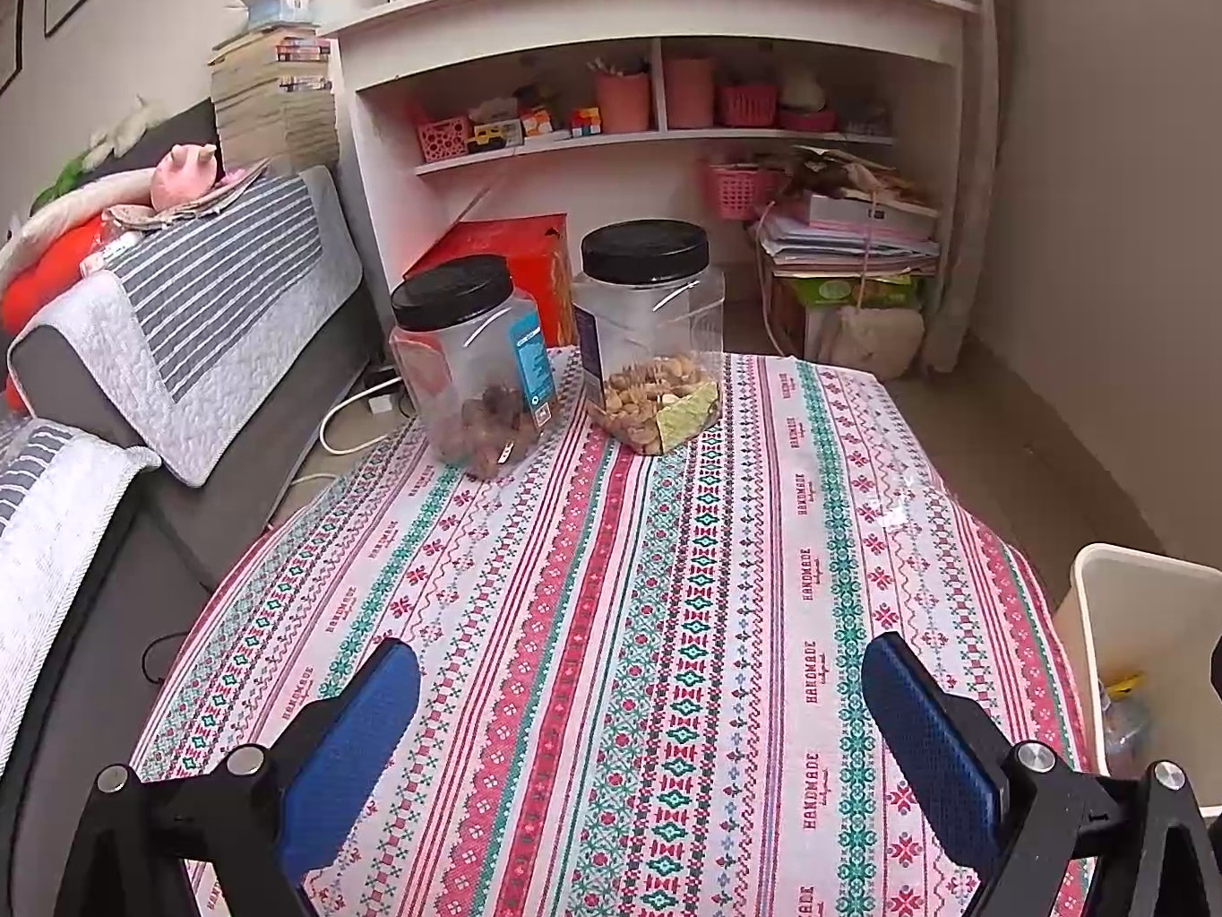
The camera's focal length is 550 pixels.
Operator: After an up-down flip of the picture, where would the taller jar located at column 649, row 287 sit relative to the shorter jar located at column 465, row 343: left or right?
Robot: Right.
Operator: If the picture were gradually cropped from its left side, which of the taller jar located at column 649, row 287 or the shorter jar located at column 465, row 343 would survive longer?
Robot: The taller jar.
